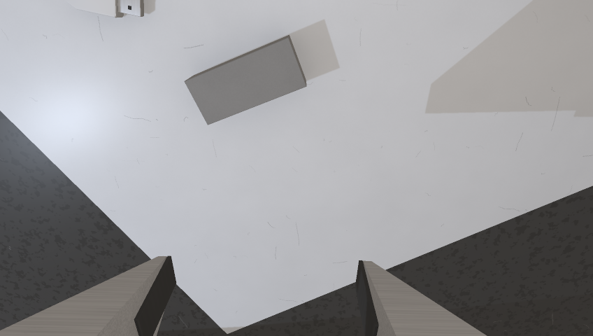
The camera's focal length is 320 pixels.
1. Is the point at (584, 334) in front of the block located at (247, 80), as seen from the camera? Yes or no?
no
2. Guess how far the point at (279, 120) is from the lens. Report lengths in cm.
~20.6 centimeters
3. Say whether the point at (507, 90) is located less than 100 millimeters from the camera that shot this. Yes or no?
no
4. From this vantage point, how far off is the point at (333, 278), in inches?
~10.5 inches
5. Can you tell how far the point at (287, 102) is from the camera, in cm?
~20.1 centimeters
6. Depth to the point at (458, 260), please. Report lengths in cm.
~25.8 centimeters
